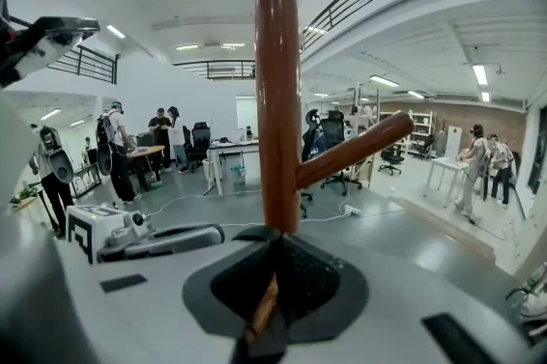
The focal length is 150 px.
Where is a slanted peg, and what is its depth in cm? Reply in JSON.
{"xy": [350, 154], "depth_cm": 8.7}
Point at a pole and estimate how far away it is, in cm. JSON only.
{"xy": [277, 80], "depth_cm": 10.1}
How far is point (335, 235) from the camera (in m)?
1.317
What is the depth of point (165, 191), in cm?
220.7
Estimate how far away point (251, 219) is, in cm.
160.9
